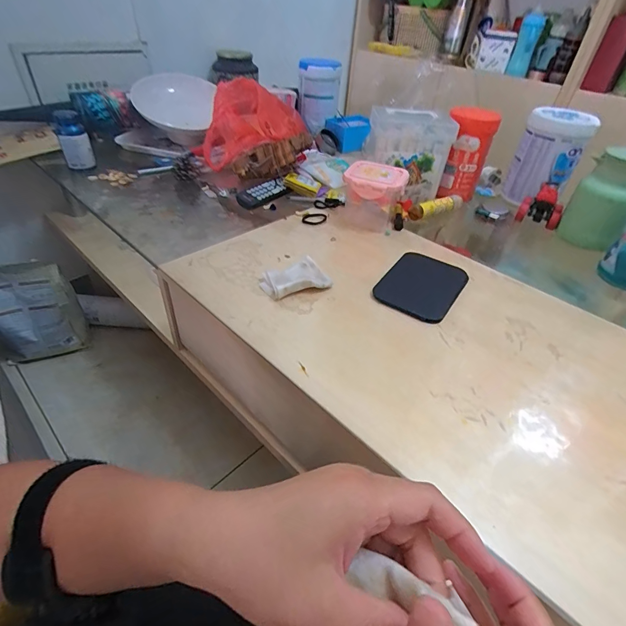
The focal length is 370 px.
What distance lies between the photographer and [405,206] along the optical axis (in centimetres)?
81.4

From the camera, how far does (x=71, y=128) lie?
2.635 ft

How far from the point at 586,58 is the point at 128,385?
1.659 meters

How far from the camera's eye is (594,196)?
2.216 feet

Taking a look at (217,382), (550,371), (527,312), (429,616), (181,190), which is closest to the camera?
(429,616)

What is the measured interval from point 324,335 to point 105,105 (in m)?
0.921

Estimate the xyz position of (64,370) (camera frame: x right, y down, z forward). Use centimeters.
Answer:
(-70.0, 16.1, 104.5)

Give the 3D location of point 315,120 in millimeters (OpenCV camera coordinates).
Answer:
(8, -602, 1160)

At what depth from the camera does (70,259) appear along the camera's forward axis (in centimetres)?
112.6

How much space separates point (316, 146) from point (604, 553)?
101.1 cm

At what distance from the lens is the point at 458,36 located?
56.91 inches

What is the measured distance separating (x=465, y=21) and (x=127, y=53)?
121.9cm

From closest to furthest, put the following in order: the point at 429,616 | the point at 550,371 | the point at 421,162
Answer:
the point at 429,616 < the point at 550,371 < the point at 421,162

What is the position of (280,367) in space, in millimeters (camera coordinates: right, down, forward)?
(-40, 66, 446)

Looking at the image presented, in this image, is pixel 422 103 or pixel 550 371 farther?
pixel 422 103

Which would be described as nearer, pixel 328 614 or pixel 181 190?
pixel 328 614

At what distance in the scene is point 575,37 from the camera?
44.42 inches

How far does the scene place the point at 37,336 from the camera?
984 mm

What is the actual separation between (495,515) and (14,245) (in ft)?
4.220

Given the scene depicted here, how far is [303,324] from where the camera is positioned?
50.6 centimetres

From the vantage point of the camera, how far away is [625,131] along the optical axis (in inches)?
43.90

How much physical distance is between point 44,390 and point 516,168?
132.6 centimetres
